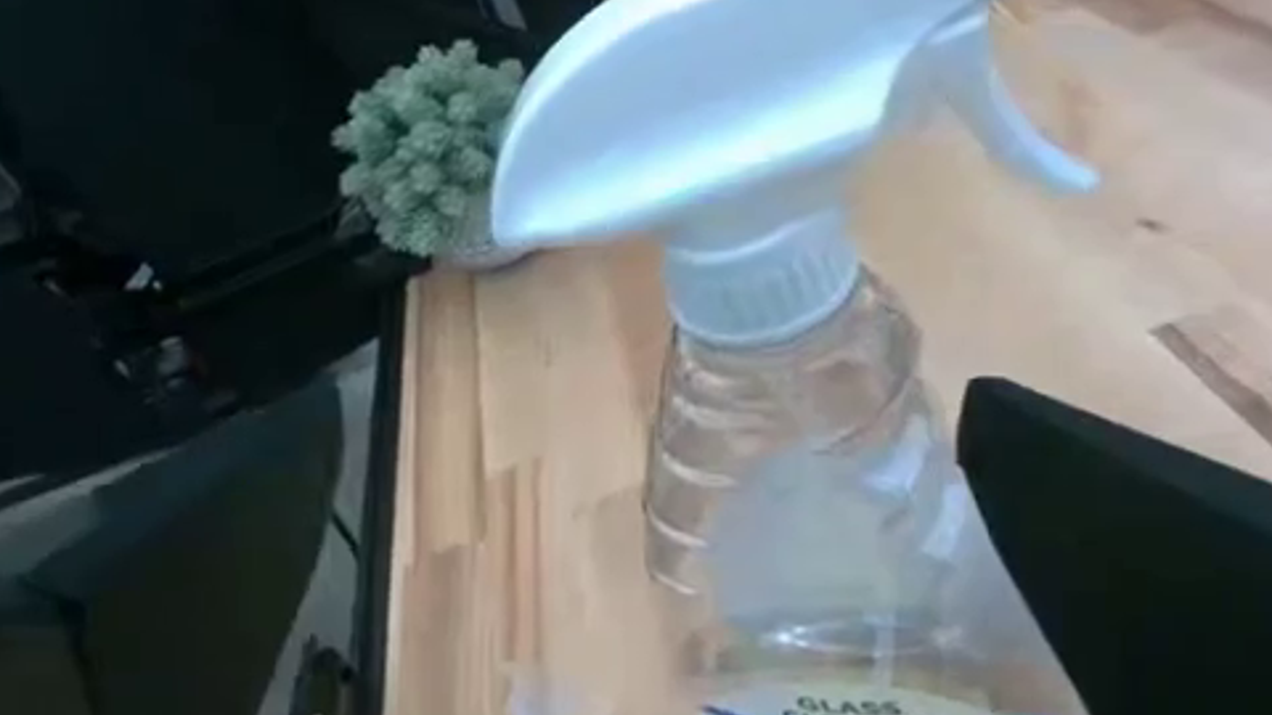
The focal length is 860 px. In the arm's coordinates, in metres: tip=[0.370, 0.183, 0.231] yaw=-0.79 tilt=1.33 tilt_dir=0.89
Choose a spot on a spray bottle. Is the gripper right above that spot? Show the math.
Spray bottle: at (708, 101)
Going straight down, the gripper lands: below the picture
Gap right in the picture ≈ 0.020 m
Gap up in the picture ≈ 0.037 m
Picture right, in the arm's axes = (cos(yaw), sin(yaw)) = (cos(-0.79), sin(-0.79)) = (0.704, -0.710)
Picture up, in the arm's axes = (-sin(yaw), cos(yaw)) = (0.710, 0.704)
Move = gap right * picture right + gap up * picture up = 0.020 * (0.704, -0.710) + 0.037 * (0.710, 0.704) = (0.040, 0.012) m
New position = tip + move = (0.370, 0.183) + (0.040, 0.012) = (0.410, 0.195) m
Length of the move = sqrt(0.040^2 + 0.012^2) = 0.042 m
Lined up (within 0.02 m)? 0.042 >= 0.02, so no
